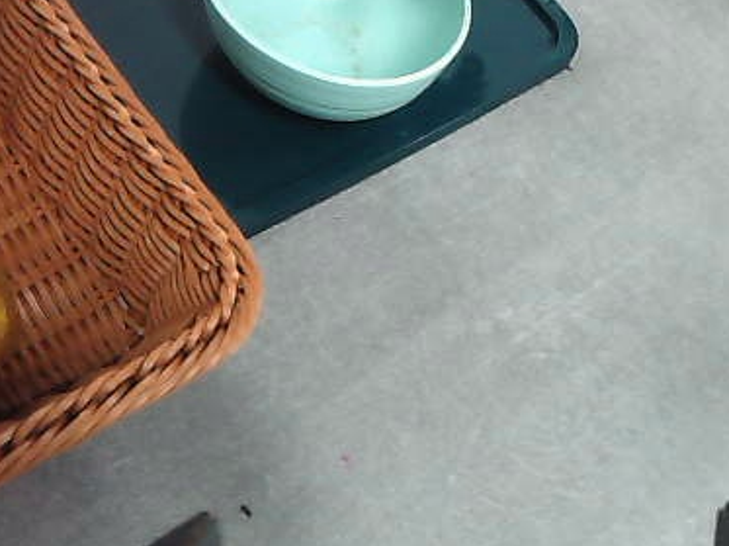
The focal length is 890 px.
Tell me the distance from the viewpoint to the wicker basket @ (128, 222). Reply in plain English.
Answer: Looks like 34.5 centimeters.
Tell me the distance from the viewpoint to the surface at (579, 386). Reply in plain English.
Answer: Looks like 39.7 centimeters.
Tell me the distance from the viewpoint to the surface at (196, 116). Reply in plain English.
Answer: Looks like 42.0 centimeters.
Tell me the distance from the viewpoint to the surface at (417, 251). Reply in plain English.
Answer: Looks like 41.4 centimeters.
